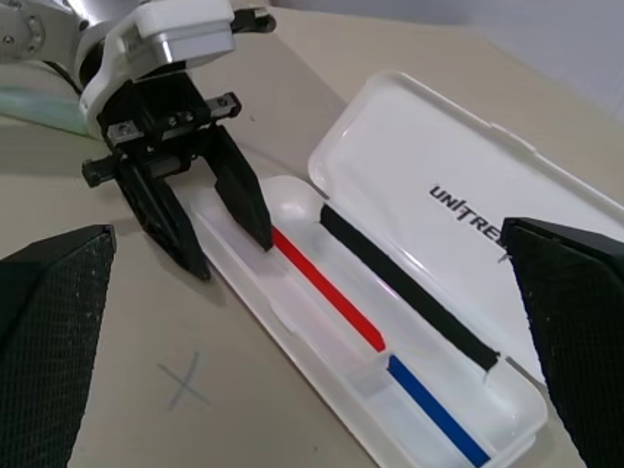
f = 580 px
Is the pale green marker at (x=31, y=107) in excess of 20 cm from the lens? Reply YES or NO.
YES.
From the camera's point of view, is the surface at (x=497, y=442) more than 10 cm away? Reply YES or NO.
YES.
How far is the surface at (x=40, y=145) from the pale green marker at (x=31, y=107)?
3.5 cm.
